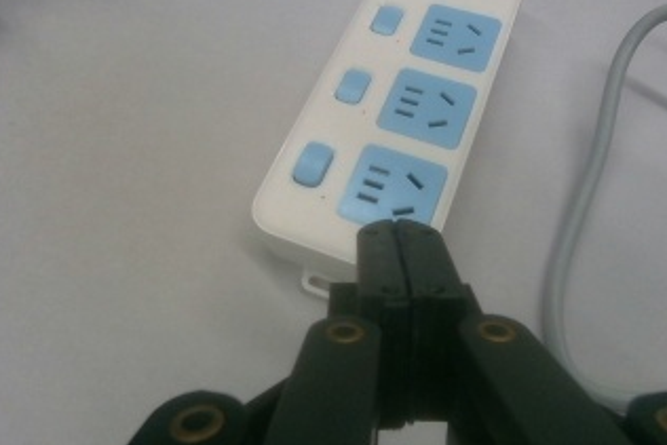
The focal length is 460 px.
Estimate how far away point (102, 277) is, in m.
0.191
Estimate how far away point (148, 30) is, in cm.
25.0
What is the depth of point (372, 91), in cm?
19.2
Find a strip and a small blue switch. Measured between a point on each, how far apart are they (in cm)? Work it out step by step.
Strip: at (387, 110), depth ≈ 18.7 cm
Small blue switch: at (315, 163), depth ≈ 17.6 cm
Gap in the image plane ≈ 3.7 cm
Depth gap = 18.7 - 17.6 = 1.1 cm
Total distance = √(gap in the image plane² + depth gap²) = √(3.7² + 1.1²) = 3.9 cm
